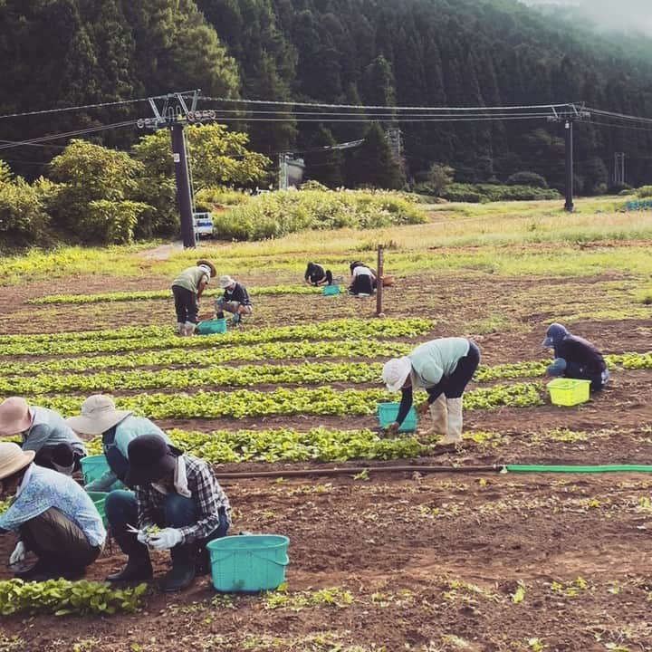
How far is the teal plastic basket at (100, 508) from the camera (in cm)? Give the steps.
Edges: (88, 491), (106, 527)
True size ≈ 32.8 cm
Size in pixels = √((106 − 88)² + (527 − 491)²) = 40 px
Focal length ≈ 790 px
Depth = focal length × true size / size in pixels = 790 × 32.8 / 40 = 647.8 cm
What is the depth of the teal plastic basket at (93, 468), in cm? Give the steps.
Edges: (81, 473), (107, 464)
True size ≈ 25.6 cm
Size in pixels = √((107 − 81)² + (473 − 464)²) = 28 px
Depth = focal length × true size / size in pixels = 790 × 25.6 / 28 = 722.3 cm
